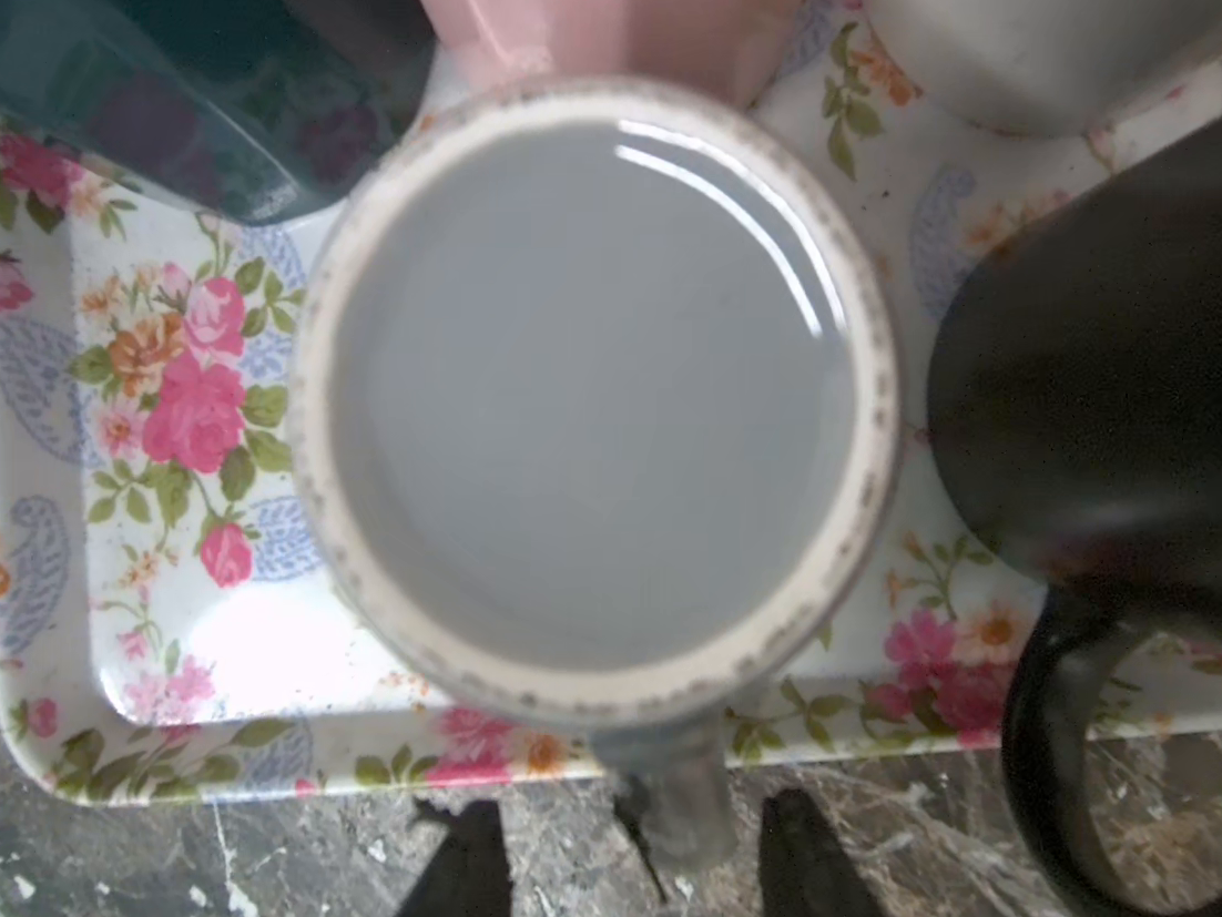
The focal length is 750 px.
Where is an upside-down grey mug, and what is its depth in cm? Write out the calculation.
Location: (594, 395)
Opposite edges: (307, 304), (862, 564)
Apparent span = sqrt((862 - 307)^2 + (564 - 304)^2) = 613 px
Physical span ≈ 5.2 cm
Distance from the camera = focal length * physical span / apparent span = 750 * 5.2 / 613 = 6.4 cm
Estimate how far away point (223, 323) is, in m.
0.171
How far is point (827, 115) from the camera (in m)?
0.167
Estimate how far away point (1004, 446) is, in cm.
13.4
